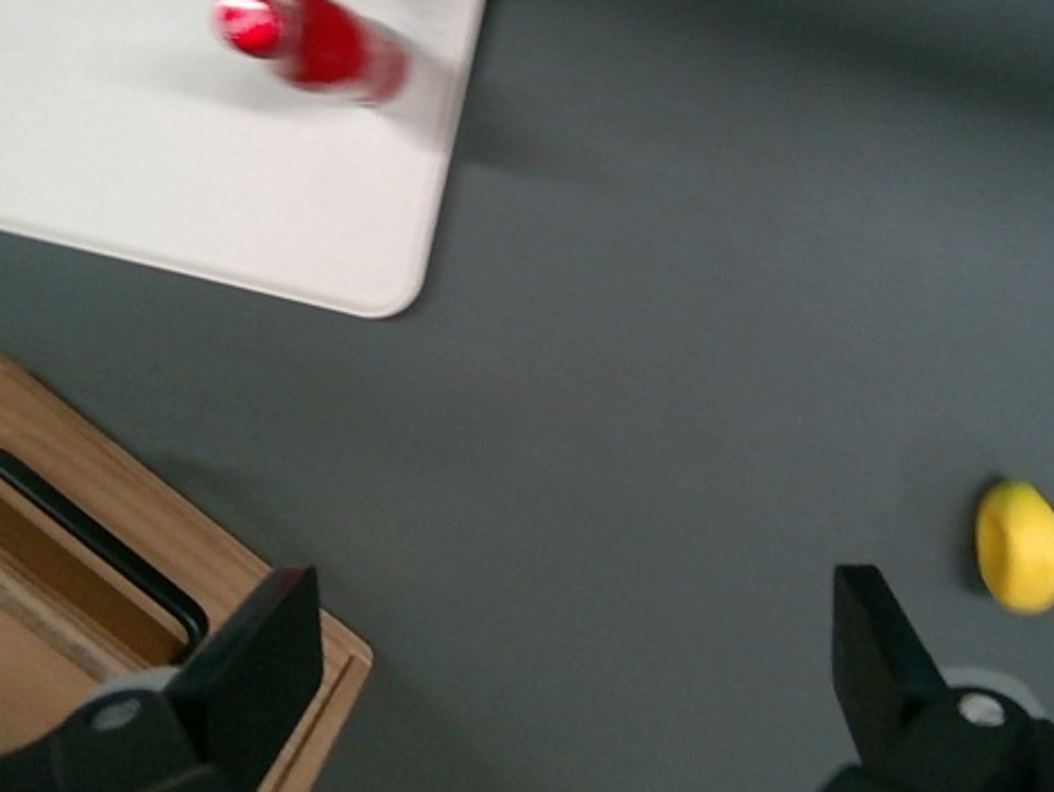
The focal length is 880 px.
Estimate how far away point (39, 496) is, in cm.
46.7
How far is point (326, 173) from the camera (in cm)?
57.0
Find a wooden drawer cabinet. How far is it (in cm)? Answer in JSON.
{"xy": [23, 580], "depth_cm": 44.5}
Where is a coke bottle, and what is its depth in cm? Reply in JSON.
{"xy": [313, 44], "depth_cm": 42.7}
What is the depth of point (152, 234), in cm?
57.4
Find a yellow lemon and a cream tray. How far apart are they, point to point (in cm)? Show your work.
Yellow lemon: at (1016, 546), depth ≈ 57.0 cm
Cream tray: at (91, 125), depth ≈ 56.3 cm
Gap across the image ≈ 66.5 cm
Depth gap = 57.0 − 56.3 = 0.7 cm
Straight-line distance = √(gap across the image² + depth gap²) = √(66.5² + 0.7²) = 66.5 cm
